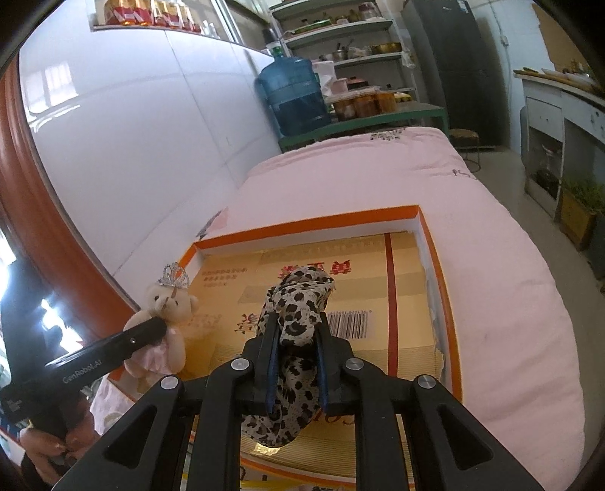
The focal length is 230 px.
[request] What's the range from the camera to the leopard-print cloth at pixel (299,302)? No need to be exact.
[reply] approx. 11 cm
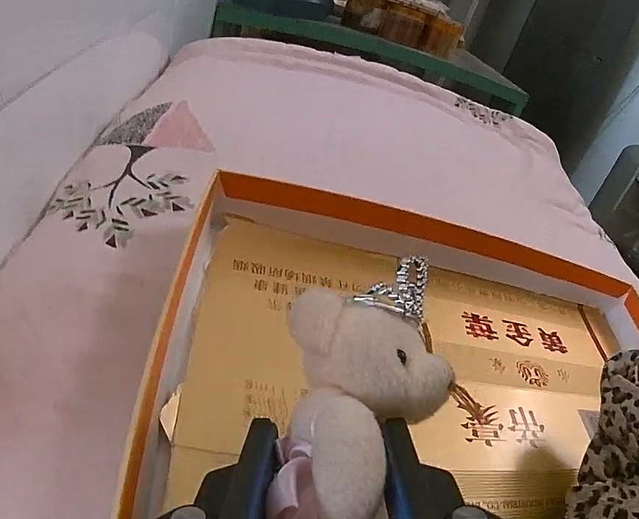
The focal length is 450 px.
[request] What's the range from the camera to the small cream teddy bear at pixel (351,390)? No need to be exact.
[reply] approx. 11 cm
